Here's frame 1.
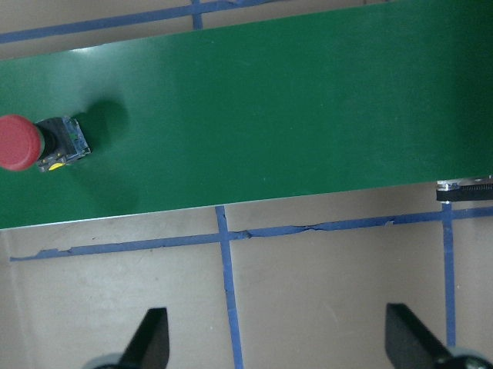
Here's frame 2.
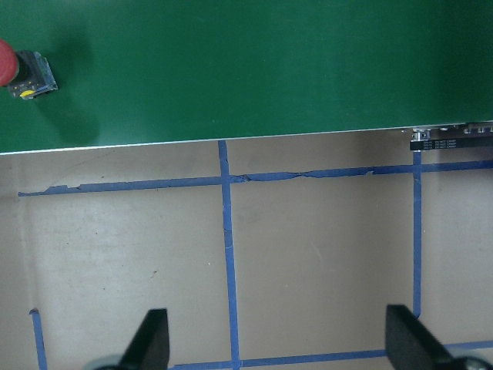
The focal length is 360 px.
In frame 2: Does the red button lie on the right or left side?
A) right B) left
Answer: B
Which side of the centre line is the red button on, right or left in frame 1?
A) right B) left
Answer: B
